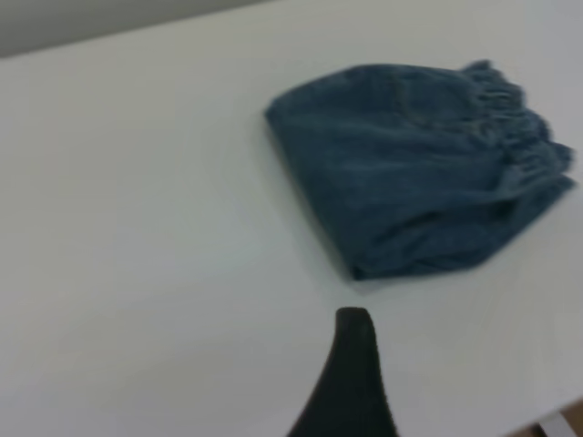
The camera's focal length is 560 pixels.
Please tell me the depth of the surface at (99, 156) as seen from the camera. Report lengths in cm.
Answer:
57.0 centimetres
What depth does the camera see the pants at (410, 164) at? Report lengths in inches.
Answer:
20.3 inches
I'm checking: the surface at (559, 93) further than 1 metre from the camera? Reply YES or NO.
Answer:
NO
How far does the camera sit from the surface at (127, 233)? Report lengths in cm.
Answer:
51.7 centimetres
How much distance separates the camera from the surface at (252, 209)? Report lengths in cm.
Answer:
54.0 centimetres
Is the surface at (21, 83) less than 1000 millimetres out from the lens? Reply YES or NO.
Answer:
YES
